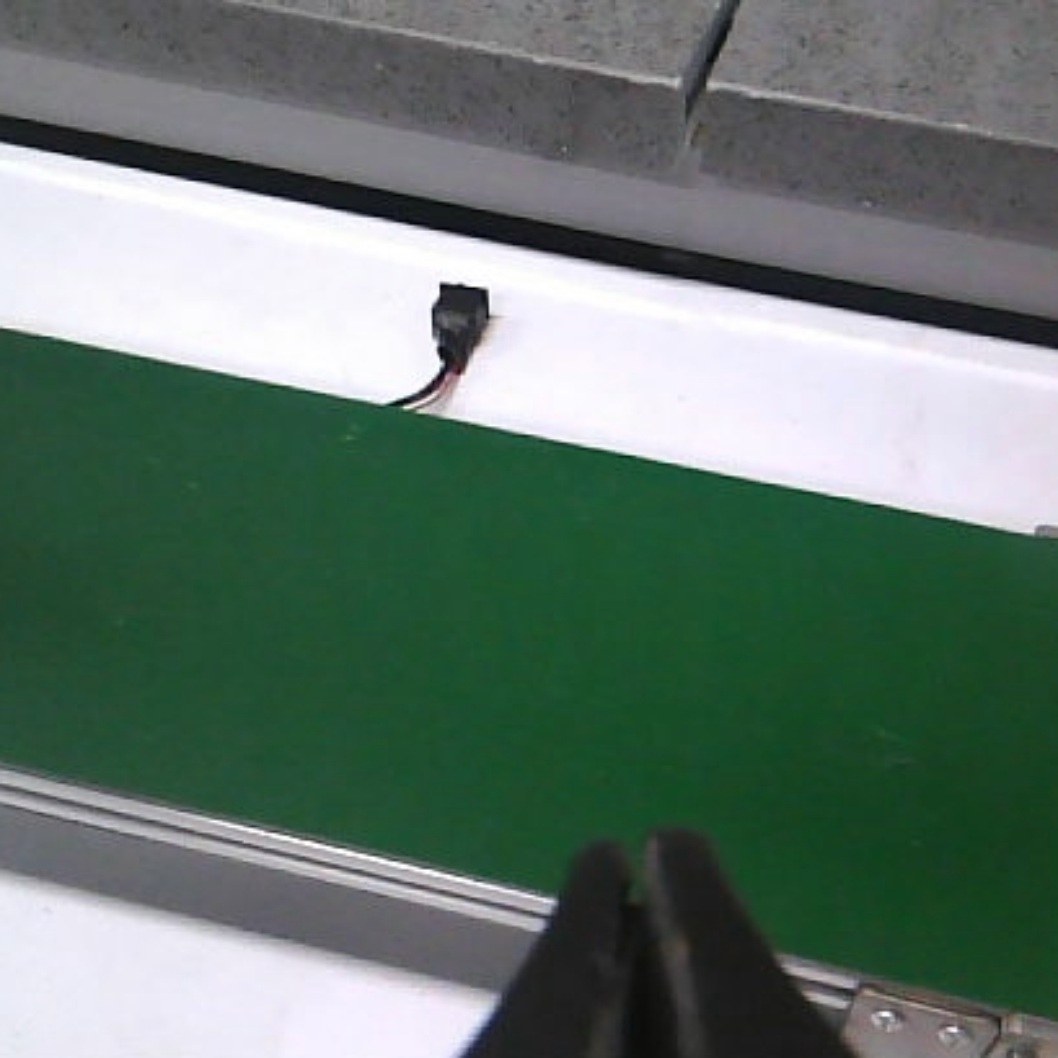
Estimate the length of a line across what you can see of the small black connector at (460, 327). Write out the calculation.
Real size ≈ 3.7 cm
Edges: (460, 285), (460, 373)
Size in the image = 373 - 285 = 88 px
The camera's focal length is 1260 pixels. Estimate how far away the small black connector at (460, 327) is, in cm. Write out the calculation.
Distance = focal length · real size / size in the image = 1260 · 3.7 / 88 = 53.0 cm
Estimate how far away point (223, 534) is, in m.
0.361
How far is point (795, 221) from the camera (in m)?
0.509
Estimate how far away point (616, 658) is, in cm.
34.0
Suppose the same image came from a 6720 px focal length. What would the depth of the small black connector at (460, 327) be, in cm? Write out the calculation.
Distance = focal length · real size / size in the image = 6720 · 3.7 / 88 = 282.5 cm
